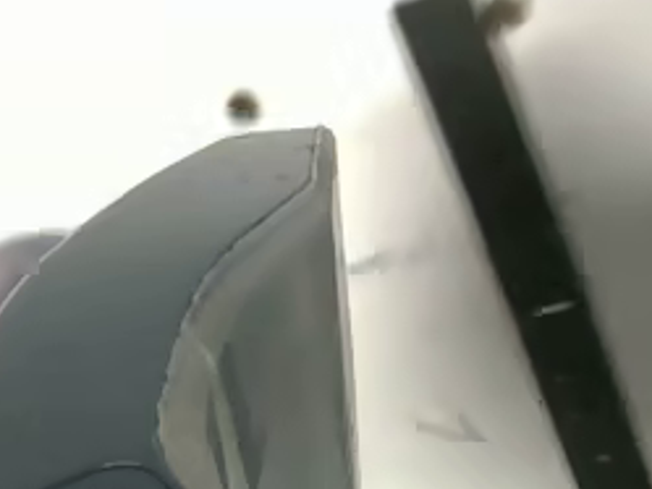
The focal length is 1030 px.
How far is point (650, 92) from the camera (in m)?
0.218
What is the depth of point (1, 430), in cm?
7.9
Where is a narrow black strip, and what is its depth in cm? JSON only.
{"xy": [446, 37], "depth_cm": 22.2}
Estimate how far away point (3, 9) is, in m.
0.240
